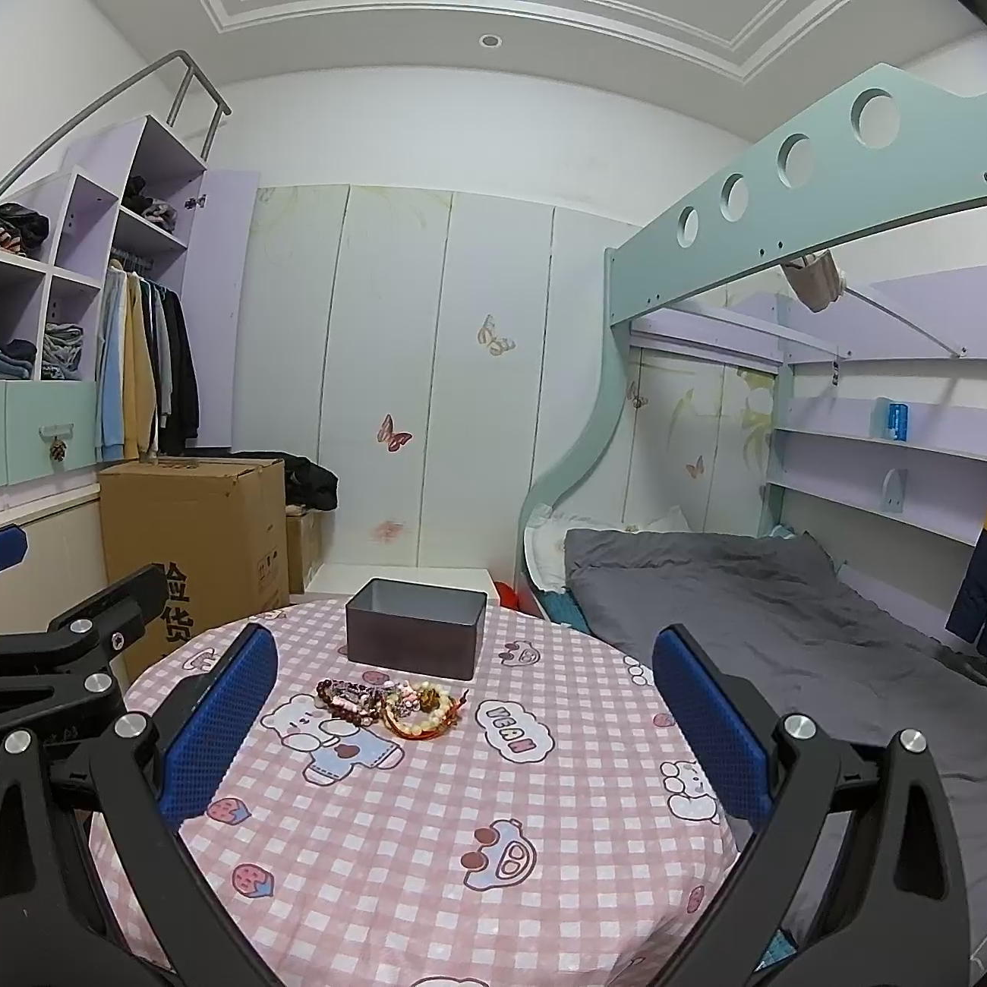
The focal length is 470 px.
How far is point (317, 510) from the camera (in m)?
1.607
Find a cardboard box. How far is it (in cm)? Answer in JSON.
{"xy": [204, 518], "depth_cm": 96.0}
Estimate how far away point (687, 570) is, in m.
1.381
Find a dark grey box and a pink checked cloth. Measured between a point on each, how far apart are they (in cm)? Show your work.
Dark grey box: at (415, 629), depth ≈ 47.0 cm
Pink checked cloth: at (554, 841), depth ≈ 25.4 cm
Difference across the image ≈ 15.0 cm
Depth difference = 47.0 − 25.4 = 21.6 cm
Distance = √(difference across the image² + depth difference²) = √(15.0² + 21.6²) = 26.3 cm
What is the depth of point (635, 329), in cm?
162.6
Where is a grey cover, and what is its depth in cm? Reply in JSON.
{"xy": [769, 611], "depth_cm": 107.1}
